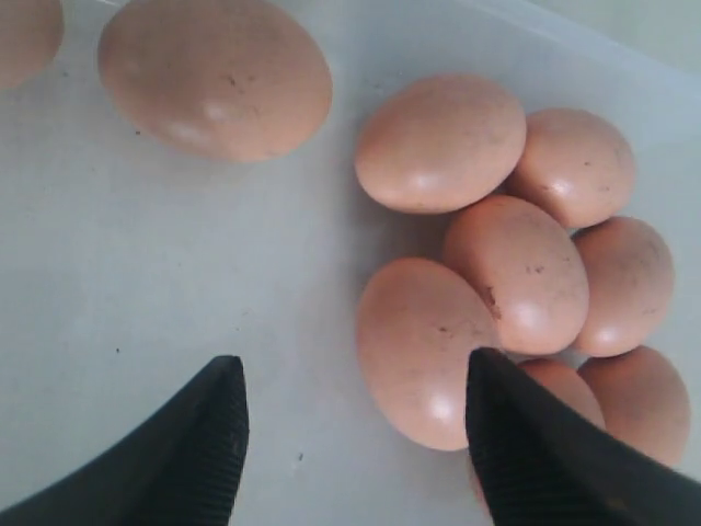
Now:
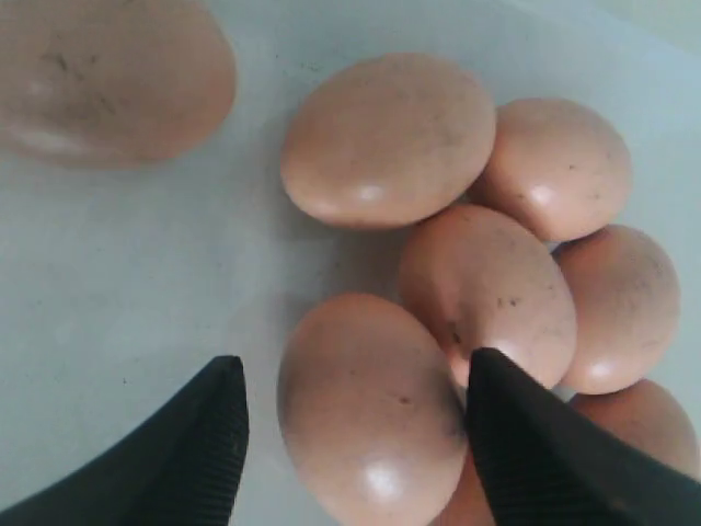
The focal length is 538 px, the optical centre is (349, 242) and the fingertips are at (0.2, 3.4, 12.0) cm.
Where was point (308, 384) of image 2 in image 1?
[376, 323]
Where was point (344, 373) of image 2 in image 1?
[405, 314]
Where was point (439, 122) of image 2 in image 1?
[484, 125]
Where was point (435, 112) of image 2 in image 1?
[481, 118]
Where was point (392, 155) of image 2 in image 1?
[448, 151]
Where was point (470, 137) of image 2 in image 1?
[508, 138]
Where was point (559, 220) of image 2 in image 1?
[576, 209]
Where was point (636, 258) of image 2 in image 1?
[639, 242]
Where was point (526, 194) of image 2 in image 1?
[549, 186]
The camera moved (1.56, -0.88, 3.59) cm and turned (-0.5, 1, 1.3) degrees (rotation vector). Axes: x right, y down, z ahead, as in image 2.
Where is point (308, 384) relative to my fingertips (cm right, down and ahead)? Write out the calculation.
Same point in image 1: (376, 323)
Lens distortion: small
Corrected for the turn = (376, 323) rotated by (0.5, -1, -1.3) degrees = (368, 318)
Shift in y = 318 - 384 = -66 px
Pixels from centre = 318 - 242 = 76 px
Depth = (focal length * move down - pixels from centre * move ahead) / shift = (538 * (-0.88) - 76 * 3.59) / (-66) = (-473.44 - 272.84) / (-66) = -746.28 / (-66) = 11.3 cm
Right of the camera = (x - centre x) * depth / focal length = (308 - 349) * 11.3 / 538 = -0.9 cm
Down from the camera = (y - centre y) * depth / focal length = (384 - 242) * 11.3 / 538 = 3.0 cm
Offset = (right, down, depth) - fingertips = (-0.9, 3.0, 11.3) - (0.2, 3.4, 12.0) = (-1.1, -0.4, -0.7) cm
Between the fingers? yes
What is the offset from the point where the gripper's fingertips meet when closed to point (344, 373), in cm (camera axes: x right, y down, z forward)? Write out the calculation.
Same point in image 1: (405, 314)
Lens distortion: small
Corrected for the turn = (405, 314) rotated by (0.5, -1, -1.3) degrees = (397, 308)
Shift in y = 308 - 373 = -65 px
Pixels from centre = 308 - 242 = 66 px
Depth = (focal length * move down - pixels from centre * move ahead) / shift = (538 * (-0.88) - 66 * 3.59) / (-65) = (-473.44 - 236.94) / (-65) = -710.38 / (-65) = 10.9 cm
Right of the camera = (x - centre x) * depth / focal length = (344 - 349) * 10.9 / 538 = -0.1 cm
Down from the camera = (y - centre y) * depth / focal length = (373 - 242) * 10.9 / 538 = 2.7 cm
Offset = (right, down, depth) - fingertips = (-0.1, 2.7, 10.9) - (0.2, 3.4, 12.0) = (-0.3, -0.7, -1.1) cm
Between the fingers? maybe
